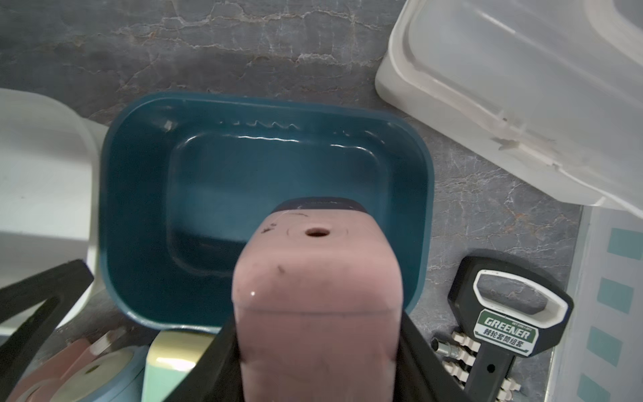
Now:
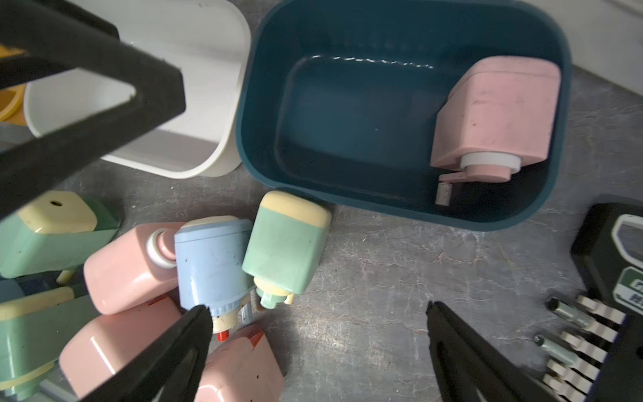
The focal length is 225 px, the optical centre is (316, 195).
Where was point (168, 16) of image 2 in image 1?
out of view
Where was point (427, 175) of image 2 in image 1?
hidden
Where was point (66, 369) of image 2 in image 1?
out of view
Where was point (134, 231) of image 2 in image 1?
out of view
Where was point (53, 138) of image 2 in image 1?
moved
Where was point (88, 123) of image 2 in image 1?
moved
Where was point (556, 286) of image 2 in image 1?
[438, 327]
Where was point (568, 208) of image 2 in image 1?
[446, 263]
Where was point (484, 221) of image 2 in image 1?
hidden
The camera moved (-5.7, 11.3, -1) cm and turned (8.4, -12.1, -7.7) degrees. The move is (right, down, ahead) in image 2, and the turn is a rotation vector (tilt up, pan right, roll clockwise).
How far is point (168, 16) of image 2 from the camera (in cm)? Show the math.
Same point in image 1: out of view, so can't triangulate
Depth by eye ≈ 24.0 cm
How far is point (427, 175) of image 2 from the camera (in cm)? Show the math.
Same point in image 1: hidden, so can't triangulate
Depth by eye ≈ 22.6 cm
